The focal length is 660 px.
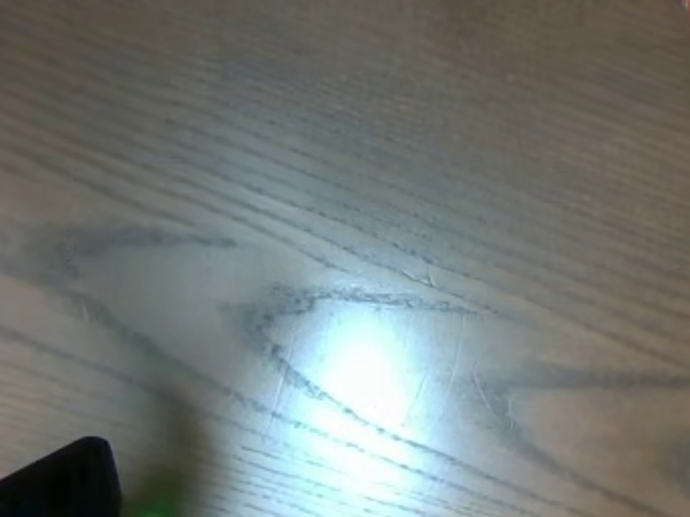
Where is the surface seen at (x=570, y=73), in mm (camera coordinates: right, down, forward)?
(87, -72, 243)

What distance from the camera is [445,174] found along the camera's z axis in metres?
0.262

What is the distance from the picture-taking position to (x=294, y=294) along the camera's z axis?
0.940 feet

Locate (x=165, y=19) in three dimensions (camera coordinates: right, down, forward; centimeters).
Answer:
(-6.6, -9.0, 25.4)

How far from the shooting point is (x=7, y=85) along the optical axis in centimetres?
26.9

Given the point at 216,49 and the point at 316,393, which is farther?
the point at 316,393

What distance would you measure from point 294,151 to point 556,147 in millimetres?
105

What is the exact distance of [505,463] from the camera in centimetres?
30.5

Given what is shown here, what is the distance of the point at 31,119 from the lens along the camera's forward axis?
27.2cm

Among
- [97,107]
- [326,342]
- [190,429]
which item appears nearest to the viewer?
[97,107]

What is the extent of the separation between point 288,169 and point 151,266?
7.3 centimetres

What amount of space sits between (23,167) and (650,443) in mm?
300

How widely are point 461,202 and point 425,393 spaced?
3.57 inches

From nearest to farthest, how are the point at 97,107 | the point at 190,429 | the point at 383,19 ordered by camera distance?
the point at 383,19
the point at 97,107
the point at 190,429

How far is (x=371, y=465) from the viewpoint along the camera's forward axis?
31.2cm

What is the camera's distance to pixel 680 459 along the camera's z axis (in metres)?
0.295

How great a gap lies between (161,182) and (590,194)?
6.89 inches

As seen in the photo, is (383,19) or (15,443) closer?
(383,19)

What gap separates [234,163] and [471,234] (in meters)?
0.101

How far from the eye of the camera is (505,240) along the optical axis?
269 mm

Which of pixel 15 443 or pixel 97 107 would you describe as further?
pixel 15 443

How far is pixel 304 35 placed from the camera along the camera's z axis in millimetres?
250

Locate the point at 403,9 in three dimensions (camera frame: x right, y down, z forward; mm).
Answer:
(22, -94, 242)
